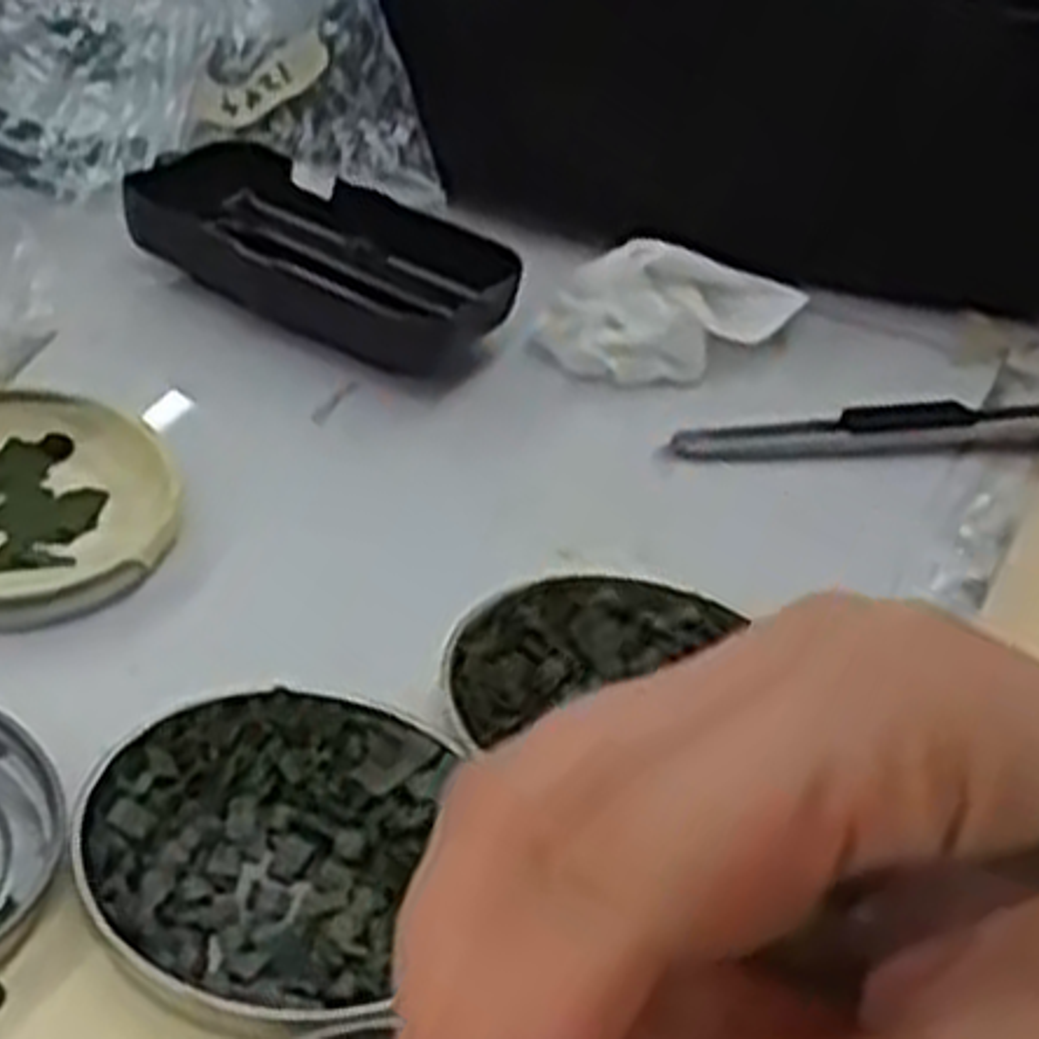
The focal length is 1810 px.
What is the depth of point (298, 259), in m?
0.487
